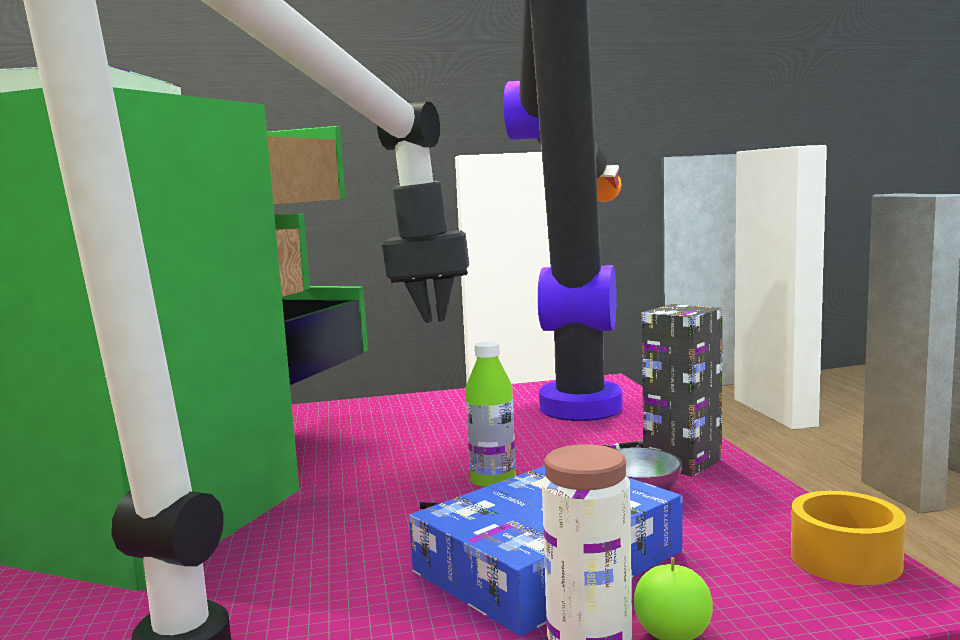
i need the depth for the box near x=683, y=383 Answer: ~941mm
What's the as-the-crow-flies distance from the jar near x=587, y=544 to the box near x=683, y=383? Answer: ~407mm
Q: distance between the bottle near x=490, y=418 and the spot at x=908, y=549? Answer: ~1636mm
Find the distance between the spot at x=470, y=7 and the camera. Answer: ~3149mm
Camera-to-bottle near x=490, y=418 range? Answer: ~937mm
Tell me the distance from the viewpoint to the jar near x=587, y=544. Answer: ~579mm
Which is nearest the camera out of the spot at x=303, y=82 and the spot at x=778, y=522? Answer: The spot at x=778, y=522
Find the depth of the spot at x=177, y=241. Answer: ~771mm
